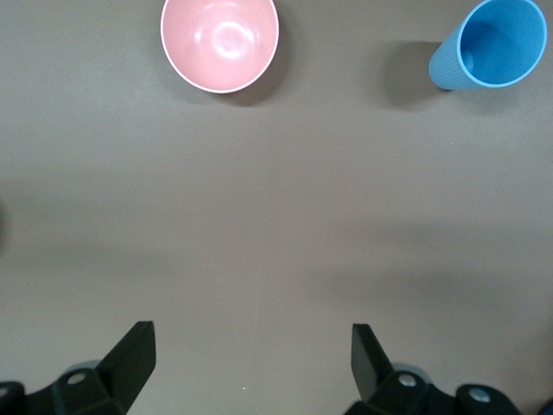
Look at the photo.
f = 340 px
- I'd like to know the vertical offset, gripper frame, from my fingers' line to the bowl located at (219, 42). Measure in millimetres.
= up: 239
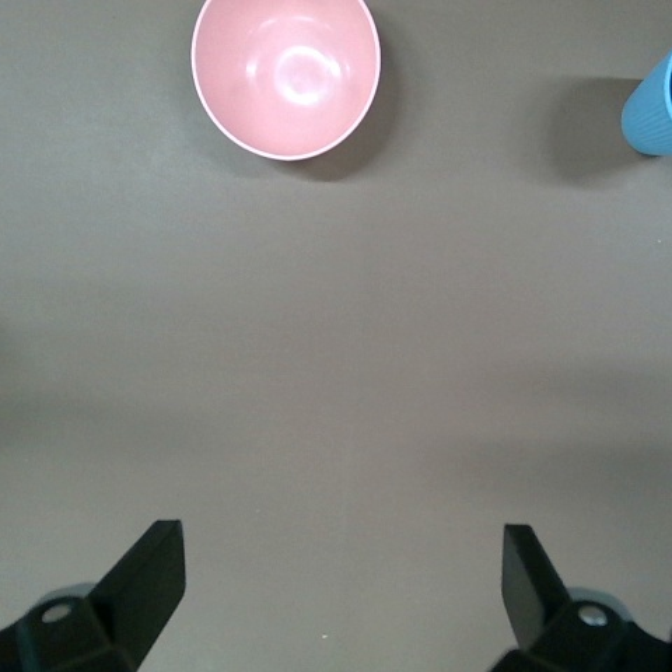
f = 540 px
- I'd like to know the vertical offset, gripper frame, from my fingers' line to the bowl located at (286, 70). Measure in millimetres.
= up: 239
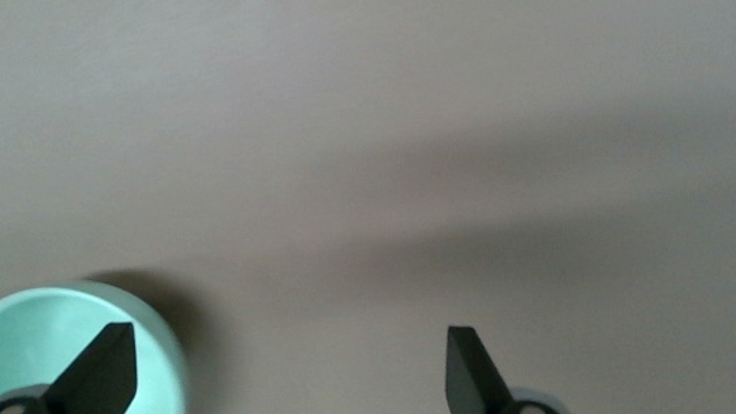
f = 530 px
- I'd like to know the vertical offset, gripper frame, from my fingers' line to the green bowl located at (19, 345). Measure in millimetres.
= down: 85
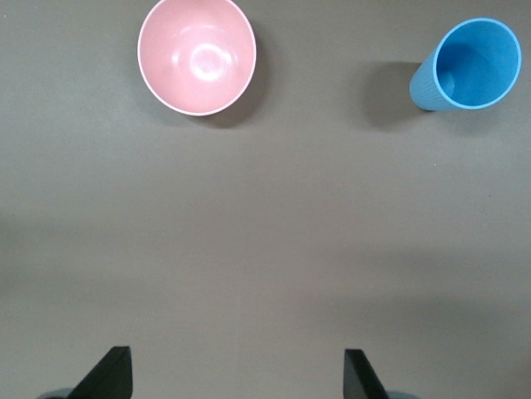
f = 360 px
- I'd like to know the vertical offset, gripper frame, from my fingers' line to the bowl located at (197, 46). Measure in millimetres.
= up: 247
